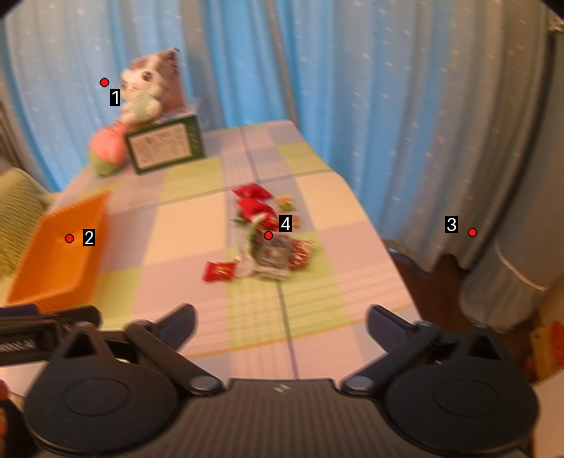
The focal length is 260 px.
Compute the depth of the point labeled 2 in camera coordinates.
465 mm
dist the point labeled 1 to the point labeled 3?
1832 mm
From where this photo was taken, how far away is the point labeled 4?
399 mm
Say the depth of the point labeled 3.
1102 mm
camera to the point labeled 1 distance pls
734 mm
